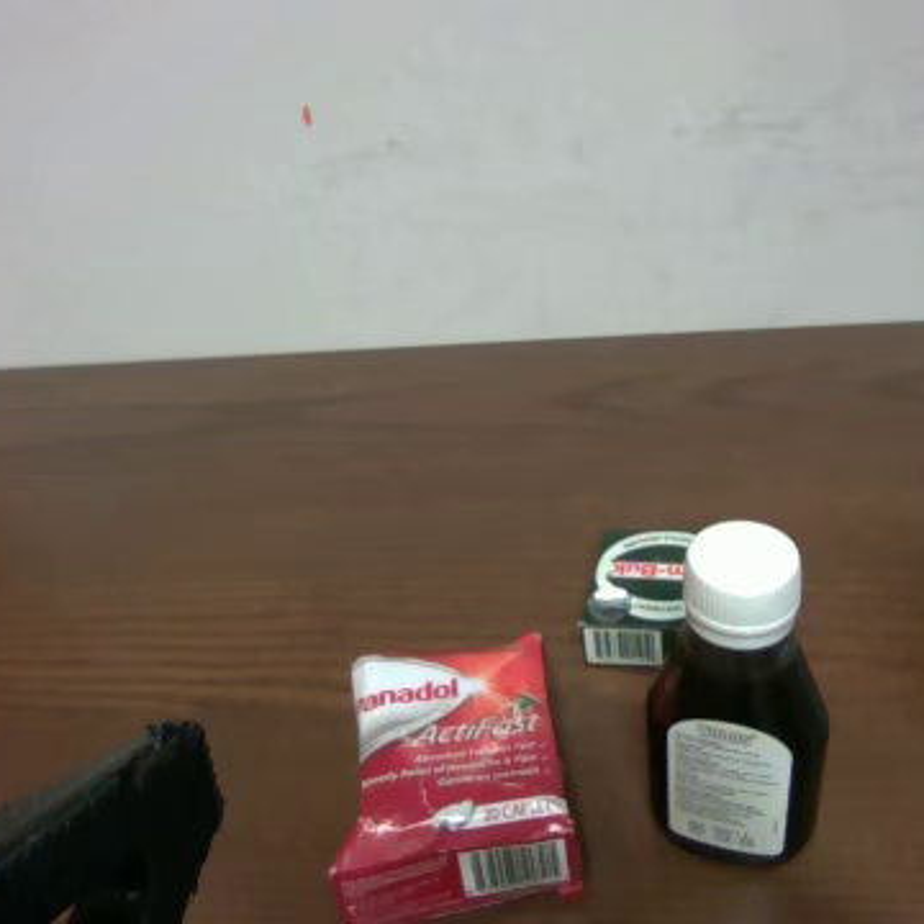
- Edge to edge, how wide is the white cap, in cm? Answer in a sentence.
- The real-world width of the white cap is close to 2.9 cm.
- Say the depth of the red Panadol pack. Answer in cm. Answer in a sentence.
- In this image, the depth of the red Panadol pack is roughly 23.7 cm.
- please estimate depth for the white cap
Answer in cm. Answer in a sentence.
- The depth of the white cap is 21.4 cm.
